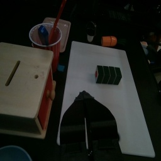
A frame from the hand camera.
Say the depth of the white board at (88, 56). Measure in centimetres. Depth: 44.7 centimetres.
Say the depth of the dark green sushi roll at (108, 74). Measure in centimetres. Depth: 34.5 centimetres.
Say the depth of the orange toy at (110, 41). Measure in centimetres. Depth: 49.2 centimetres.
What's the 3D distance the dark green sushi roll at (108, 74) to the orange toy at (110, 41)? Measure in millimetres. My estimate is 206 millimetres.
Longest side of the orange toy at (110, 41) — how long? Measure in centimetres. My estimate is 7.9 centimetres.
